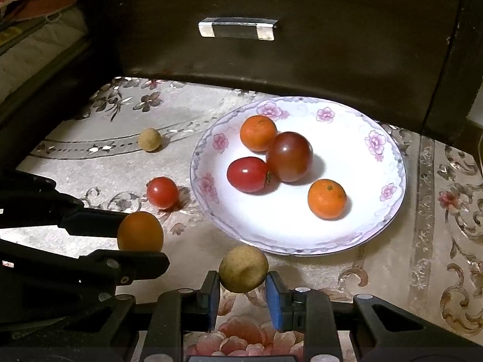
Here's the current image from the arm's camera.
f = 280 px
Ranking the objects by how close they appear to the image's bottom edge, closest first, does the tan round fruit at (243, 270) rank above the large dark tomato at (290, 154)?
yes

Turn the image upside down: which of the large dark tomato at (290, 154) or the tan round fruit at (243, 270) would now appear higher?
the tan round fruit

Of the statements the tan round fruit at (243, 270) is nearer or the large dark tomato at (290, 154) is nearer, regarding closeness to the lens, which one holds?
the tan round fruit is nearer

